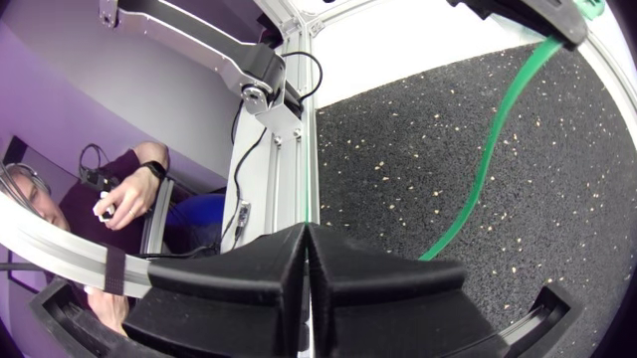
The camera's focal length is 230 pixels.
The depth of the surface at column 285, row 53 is 53.8 centimetres.
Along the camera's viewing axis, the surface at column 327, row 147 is 35.3 centimetres out.
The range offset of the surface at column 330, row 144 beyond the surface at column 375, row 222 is 8.9 centimetres.
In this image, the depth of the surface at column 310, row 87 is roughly 42.4 centimetres.
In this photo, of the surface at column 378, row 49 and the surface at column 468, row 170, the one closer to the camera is the surface at column 468, row 170.
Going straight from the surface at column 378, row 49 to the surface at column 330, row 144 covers 24.2 centimetres.
